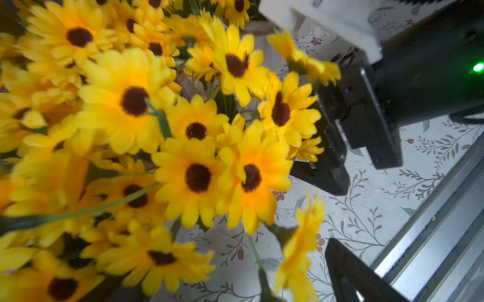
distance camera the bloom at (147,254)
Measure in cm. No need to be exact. ~7 centimeters
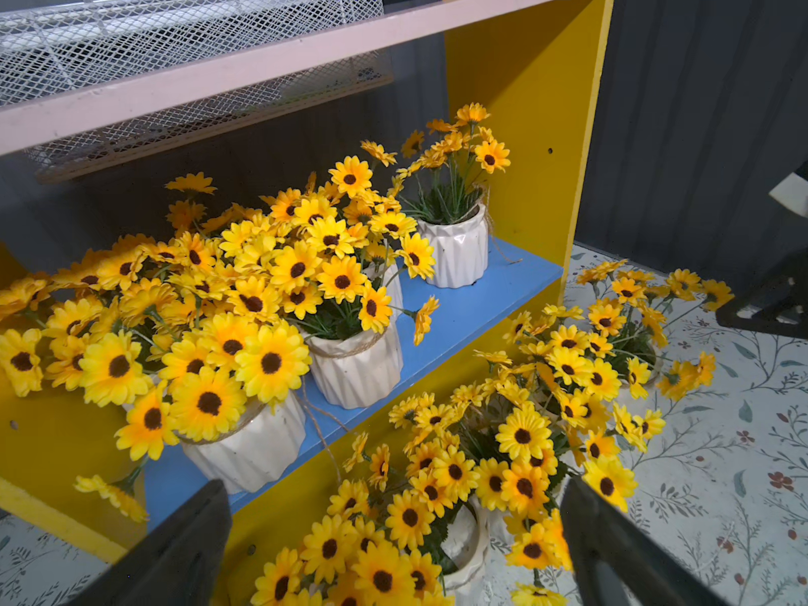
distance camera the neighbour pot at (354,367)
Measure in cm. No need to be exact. ~29 centimeters
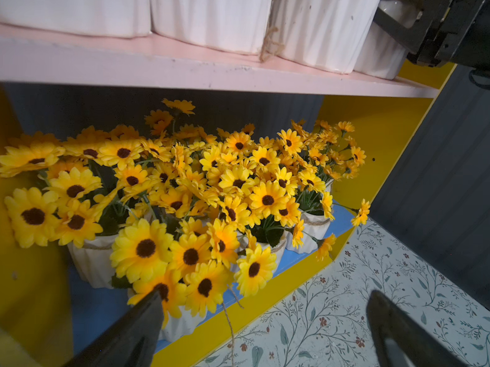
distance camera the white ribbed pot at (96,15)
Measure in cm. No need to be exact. ~8 centimeters
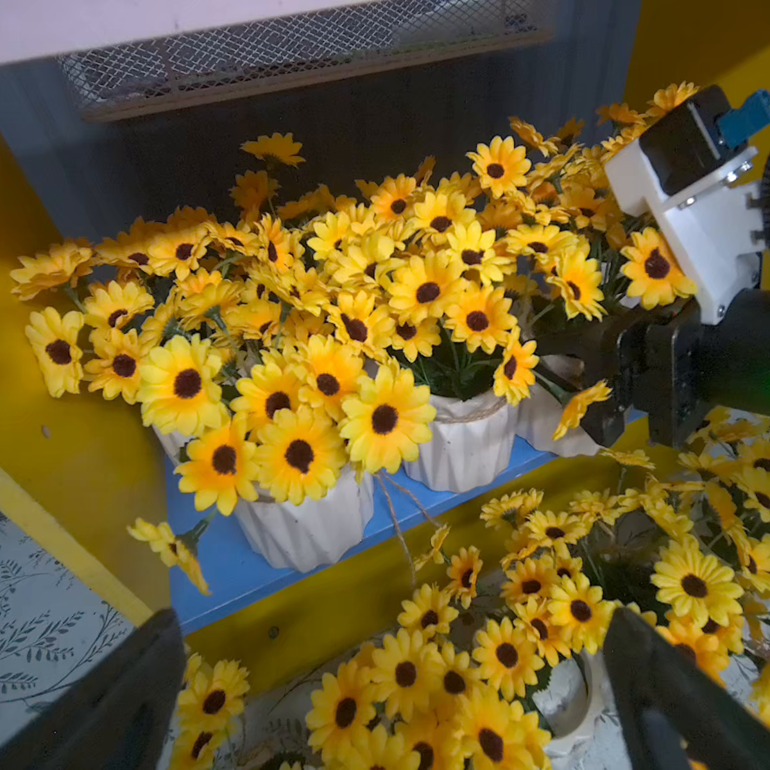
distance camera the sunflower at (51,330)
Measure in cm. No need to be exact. ~20 centimeters
